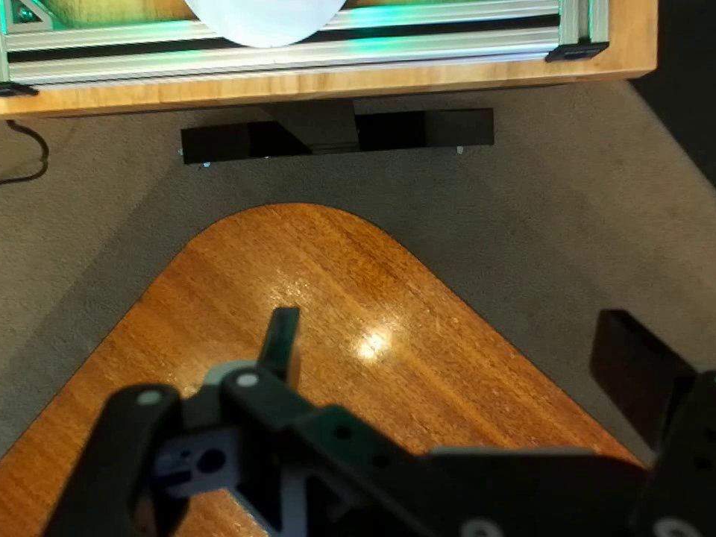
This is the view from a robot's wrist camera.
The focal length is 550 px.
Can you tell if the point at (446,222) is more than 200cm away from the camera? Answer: no
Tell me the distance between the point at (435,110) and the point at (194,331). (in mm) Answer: 958mm
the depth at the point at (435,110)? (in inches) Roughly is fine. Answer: 50in
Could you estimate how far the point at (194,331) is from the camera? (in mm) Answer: 484mm
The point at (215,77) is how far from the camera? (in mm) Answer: 463mm
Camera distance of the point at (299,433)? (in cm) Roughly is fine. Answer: 9cm
